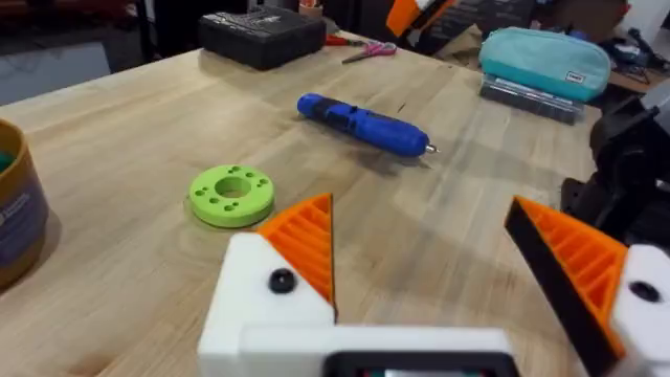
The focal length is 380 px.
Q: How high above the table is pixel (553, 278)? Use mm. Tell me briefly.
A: It's 184mm up.
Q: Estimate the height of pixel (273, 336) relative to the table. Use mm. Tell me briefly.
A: It's 202mm up.
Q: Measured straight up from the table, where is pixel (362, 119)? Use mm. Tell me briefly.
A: Its height is 37mm.
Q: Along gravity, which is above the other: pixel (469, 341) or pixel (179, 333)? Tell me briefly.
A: Pixel (469, 341) is higher.
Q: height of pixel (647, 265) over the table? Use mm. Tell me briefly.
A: It's 201mm up.
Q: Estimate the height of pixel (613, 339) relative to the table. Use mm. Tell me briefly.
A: Its height is 192mm.
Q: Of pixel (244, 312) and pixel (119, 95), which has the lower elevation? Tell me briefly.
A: Pixel (119, 95) is lower.
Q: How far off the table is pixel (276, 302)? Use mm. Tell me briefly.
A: It's 196mm up.
